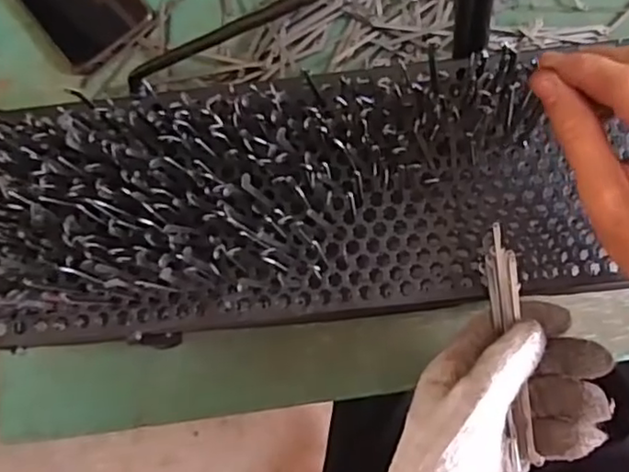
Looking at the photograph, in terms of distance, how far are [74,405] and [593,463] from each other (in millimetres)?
372

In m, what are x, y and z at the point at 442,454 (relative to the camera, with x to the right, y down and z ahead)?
(0.061, 0.099, 0.286)

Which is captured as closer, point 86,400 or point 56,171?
point 56,171

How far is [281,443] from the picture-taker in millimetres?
1073

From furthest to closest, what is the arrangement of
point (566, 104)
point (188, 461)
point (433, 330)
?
point (188, 461) > point (433, 330) > point (566, 104)

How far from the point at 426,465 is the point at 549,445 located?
0.071m

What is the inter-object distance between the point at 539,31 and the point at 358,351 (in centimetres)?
26.6

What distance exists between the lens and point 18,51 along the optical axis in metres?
0.517

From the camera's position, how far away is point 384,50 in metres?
0.455

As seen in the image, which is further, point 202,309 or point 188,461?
point 188,461

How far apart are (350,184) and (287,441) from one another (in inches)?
31.58

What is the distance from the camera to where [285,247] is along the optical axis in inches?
14.47

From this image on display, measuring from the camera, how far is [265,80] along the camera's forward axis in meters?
0.468

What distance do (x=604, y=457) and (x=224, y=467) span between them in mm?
749

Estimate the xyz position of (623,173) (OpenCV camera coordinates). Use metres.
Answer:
(0.131, -0.026, 0.245)

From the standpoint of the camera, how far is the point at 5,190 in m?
0.364

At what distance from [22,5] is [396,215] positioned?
0.362m

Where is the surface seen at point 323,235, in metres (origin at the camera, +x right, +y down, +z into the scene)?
(0.008, -0.001, 0.367)

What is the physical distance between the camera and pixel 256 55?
18.62 inches

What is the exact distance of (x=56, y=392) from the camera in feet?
1.564

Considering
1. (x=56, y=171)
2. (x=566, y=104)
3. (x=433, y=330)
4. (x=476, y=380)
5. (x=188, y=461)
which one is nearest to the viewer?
(x=566, y=104)

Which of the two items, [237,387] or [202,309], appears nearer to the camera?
[202,309]

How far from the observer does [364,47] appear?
45.9cm
